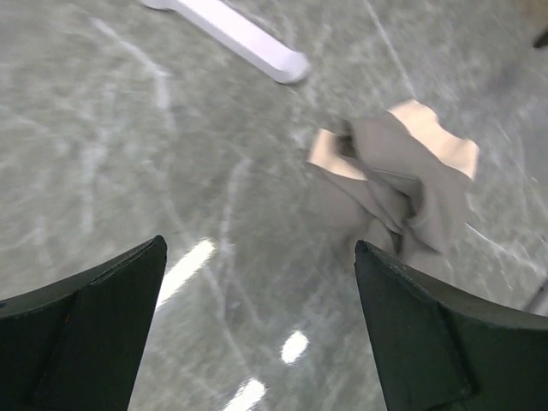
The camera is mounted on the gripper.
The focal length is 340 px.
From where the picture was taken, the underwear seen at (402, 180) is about 33 cm away.
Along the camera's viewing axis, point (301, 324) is 32 cm out.
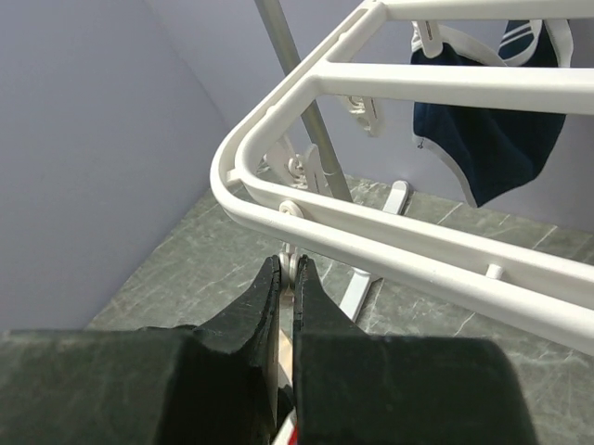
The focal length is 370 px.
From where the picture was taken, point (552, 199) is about 54 cm away.
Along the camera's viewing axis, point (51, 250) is 77 cm out.
